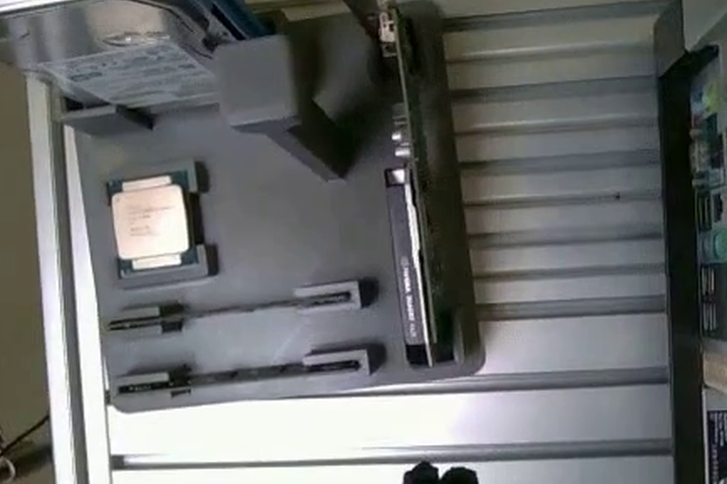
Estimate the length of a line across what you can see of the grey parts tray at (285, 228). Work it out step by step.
Real size ≈ 21.2 cm
Opposite edges: (89, 234), (458, 187)
Apparent size = √((458 - 89)² + (234 - 187)²) = 372 px
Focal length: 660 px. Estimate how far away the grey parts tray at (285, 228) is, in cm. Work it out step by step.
Depth = focal length × real size / apparent size = 660 × 21.2 / 372 = 37.6 cm
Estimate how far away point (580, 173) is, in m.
0.35
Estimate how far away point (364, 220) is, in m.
0.36
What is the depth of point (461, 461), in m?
0.37
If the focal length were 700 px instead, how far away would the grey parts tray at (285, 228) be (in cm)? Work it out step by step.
Depth = focal length × real size / apparent size = 700 × 21.2 / 372 = 39.9 cm
